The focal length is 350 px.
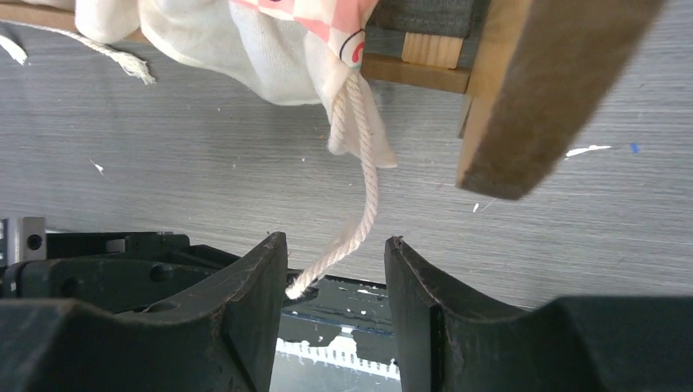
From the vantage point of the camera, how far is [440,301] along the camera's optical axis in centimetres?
7.8

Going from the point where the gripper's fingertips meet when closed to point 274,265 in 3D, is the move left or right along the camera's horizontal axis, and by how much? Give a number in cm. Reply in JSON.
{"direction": "left", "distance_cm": 2.0}

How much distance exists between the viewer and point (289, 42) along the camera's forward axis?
6.53 inches

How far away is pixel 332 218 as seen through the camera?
349 mm

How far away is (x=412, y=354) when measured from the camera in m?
0.091

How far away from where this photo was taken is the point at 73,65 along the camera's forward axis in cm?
36.7

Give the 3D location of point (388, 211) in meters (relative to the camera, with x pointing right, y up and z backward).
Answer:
(0.043, -0.010, -0.327)

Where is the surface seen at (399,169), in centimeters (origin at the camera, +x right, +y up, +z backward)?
(4.9, 2.7, -30.7)

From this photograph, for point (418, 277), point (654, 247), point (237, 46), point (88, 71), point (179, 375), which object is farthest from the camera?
point (88, 71)

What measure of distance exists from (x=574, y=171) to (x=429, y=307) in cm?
25.1

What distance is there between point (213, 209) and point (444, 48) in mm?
298

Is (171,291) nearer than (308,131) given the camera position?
Yes

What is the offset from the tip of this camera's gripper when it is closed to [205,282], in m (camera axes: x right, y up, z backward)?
(-0.033, -0.004, 0.057)

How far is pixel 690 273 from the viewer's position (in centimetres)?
27.0

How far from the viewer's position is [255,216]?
0.377 meters

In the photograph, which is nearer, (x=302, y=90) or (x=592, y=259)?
(x=302, y=90)

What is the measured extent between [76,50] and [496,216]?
440 millimetres

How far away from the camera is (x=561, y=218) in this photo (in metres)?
0.282

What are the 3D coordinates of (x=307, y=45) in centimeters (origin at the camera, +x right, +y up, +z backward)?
(-1.5, 6.9, -15.7)

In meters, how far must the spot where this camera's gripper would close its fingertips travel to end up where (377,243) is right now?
0.200

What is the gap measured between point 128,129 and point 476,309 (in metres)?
0.417

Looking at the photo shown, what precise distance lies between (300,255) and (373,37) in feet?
0.774

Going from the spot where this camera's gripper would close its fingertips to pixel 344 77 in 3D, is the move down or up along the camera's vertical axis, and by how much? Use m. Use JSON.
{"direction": "up", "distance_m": 0.071}

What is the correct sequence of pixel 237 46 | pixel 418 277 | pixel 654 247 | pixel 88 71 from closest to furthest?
1. pixel 418 277
2. pixel 237 46
3. pixel 654 247
4. pixel 88 71

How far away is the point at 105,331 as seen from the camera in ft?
0.130

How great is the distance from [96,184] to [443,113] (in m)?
0.416

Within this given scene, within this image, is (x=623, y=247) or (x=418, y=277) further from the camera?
(x=623, y=247)
